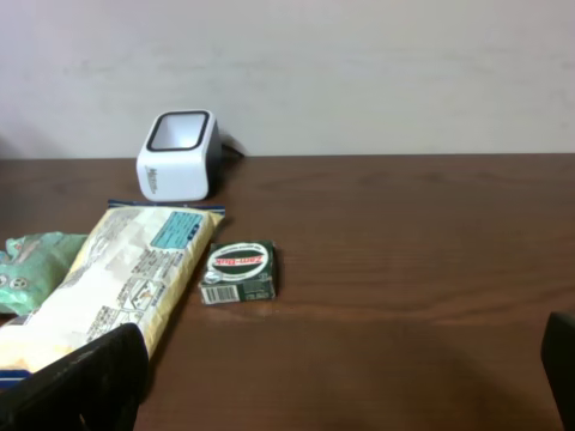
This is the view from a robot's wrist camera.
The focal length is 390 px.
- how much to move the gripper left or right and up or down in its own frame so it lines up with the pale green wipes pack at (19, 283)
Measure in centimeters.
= left 27.0, down 11.8
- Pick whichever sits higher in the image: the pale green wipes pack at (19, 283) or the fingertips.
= the pale green wipes pack at (19, 283)
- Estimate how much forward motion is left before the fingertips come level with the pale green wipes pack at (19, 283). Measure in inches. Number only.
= 7.8
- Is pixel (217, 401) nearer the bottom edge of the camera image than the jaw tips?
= yes
